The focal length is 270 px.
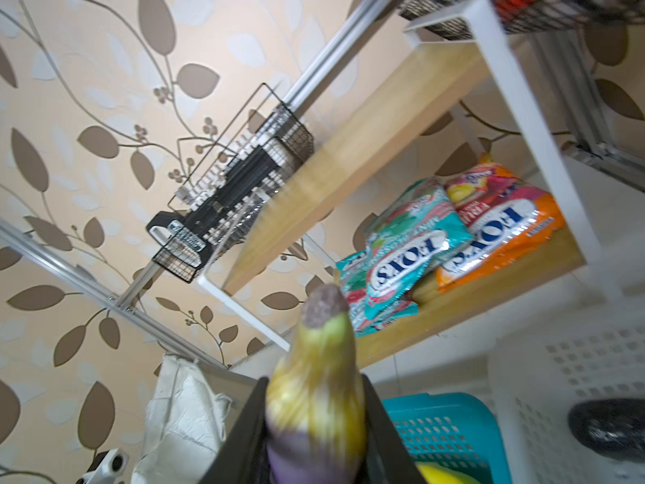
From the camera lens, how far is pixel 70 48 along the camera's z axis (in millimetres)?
503

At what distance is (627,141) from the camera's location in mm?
463

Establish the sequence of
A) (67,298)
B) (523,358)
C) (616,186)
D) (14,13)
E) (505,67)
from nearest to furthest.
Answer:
(505,67) → (523,358) → (616,186) → (14,13) → (67,298)

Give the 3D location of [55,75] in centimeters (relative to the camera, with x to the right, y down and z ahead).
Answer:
(-55.0, -32.1, 53.2)

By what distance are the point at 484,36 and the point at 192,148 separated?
0.587 meters

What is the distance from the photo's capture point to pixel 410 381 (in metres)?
0.448

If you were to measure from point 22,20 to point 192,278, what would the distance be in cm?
55.3

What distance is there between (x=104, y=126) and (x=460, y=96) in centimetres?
72.2

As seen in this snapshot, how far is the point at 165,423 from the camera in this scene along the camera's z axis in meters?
0.478

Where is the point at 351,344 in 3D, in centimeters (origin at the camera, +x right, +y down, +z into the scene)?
(0.7, 2.5, 7.1)

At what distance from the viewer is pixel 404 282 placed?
0.285m

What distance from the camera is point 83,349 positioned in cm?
77.0

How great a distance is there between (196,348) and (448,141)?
100.0 cm

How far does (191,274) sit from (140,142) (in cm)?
30.6

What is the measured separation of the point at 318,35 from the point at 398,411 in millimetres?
539

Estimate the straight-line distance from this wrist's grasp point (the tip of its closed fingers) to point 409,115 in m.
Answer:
0.174

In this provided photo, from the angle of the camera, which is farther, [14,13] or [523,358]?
[14,13]

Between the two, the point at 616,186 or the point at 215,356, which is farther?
the point at 215,356

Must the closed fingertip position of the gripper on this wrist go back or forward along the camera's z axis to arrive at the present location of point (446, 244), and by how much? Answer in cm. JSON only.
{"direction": "forward", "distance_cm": 16.8}

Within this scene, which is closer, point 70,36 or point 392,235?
point 392,235

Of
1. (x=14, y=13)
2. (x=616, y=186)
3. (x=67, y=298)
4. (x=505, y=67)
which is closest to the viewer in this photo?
(x=505, y=67)

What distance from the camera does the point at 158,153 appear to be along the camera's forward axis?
60.6cm

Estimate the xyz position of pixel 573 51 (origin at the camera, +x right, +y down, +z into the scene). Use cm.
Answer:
(39.3, -28.1, 43.3)

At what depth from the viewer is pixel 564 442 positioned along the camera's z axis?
0.840 ft

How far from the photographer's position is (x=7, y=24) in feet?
1.608

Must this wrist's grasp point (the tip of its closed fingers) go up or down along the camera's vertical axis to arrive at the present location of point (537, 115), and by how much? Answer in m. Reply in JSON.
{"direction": "up", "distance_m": 0.123}

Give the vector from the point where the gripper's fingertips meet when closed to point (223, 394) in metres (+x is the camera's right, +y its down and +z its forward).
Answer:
(-0.132, 0.147, 0.276)
